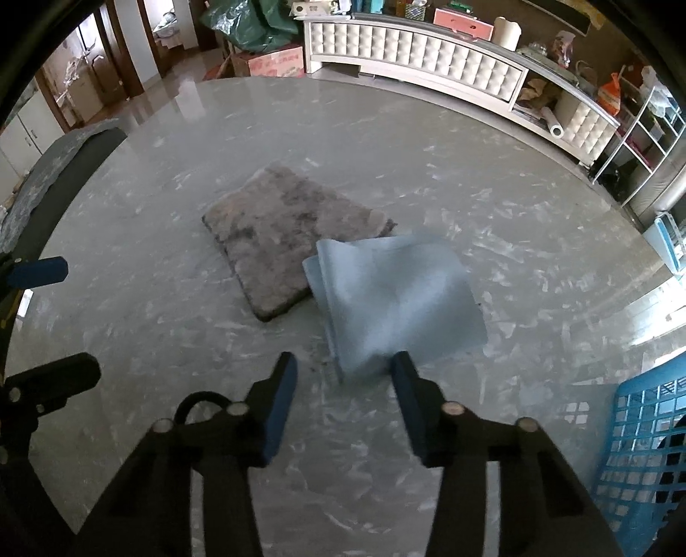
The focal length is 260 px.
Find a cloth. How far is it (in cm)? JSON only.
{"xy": [386, 296], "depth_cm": 14.0}
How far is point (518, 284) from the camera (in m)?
0.15
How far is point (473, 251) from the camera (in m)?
0.16
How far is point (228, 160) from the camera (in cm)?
19.1
